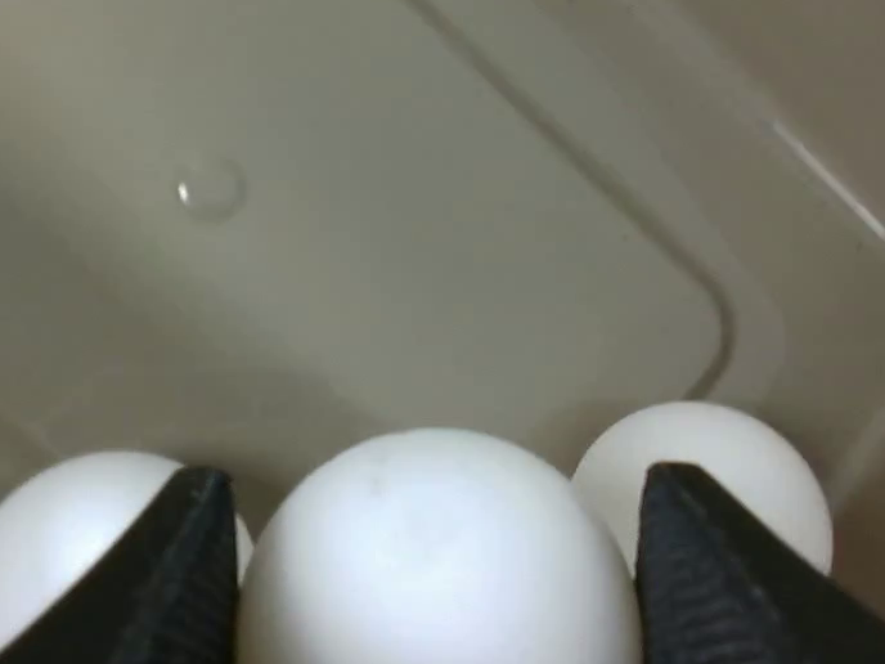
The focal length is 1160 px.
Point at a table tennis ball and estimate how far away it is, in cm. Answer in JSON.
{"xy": [436, 581], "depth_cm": 10.2}
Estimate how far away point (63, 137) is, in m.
0.19
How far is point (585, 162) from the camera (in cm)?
20.7
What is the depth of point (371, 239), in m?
0.20
